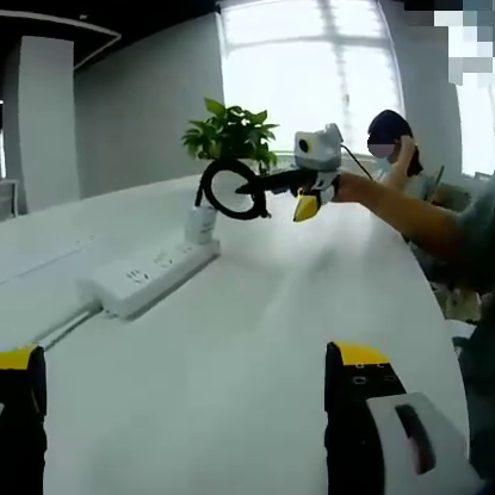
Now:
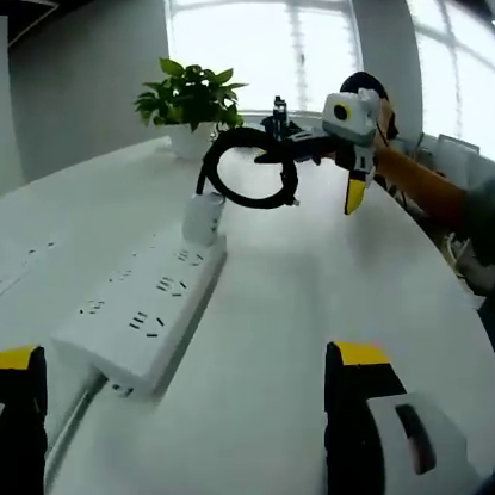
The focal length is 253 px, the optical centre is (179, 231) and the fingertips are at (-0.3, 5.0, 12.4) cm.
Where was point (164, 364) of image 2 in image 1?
[142, 302]
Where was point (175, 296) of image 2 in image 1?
[163, 266]
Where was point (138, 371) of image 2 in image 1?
[121, 295]
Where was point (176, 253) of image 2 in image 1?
[176, 246]
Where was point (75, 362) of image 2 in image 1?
[86, 294]
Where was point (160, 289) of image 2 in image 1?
[155, 261]
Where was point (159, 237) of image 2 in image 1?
[167, 235]
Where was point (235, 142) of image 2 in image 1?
[224, 164]
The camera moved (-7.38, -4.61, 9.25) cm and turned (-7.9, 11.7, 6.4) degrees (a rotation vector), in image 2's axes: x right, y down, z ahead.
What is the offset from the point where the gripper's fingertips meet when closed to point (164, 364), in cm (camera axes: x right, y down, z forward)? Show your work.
Match in image 1: (142, 302)
Lens distortion: too large to triangulate
Depth ≈ 15.5 cm
Right of the camera ≈ -1.1 cm
Down from the camera ≈ 9.0 cm
From the fingertips = (right, down, depth) - fingertips = (-1.1, 9.0, 15.5) - (-0.3, 5.0, 12.4) = (-0.8, 4.0, 3.1) cm
Between the fingers? no
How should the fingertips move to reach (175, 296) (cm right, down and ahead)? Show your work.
Match in image 1: (163, 266)
Lens distortion: small
Corrected for the turn = (163, 266) rotated by (7.9, -11.7, -6.4) degrees = (112, 236)
Shift in x = 112 - 175 = -63 px
Pixels from centre = 112 - 179 = -67 px
Depth = (focal length * move right - pixels from centre * move ahead) / shift = (253 * (-7.38) - (-67) * 9.25) / (-63) = (-1867.14 - (-619.75)) / (-63) = -1247.39 / (-63) = 19.8 cm
Right of the camera = (x - centre x) * depth / focal length = (175 - 179) * 19.8 / 253 = -0.3 cm
Down from the camera = (y - centre y) * depth / focal length = (296 - 231) * 19.8 / 253 = 5.1 cm
From the fingertips = (right, down, depth) - fingertips = (-0.3, 5.1, 19.8) - (-0.3, 5.0, 12.4) = (0.0, 0.1, 7.4) cm
Between the fingers? no
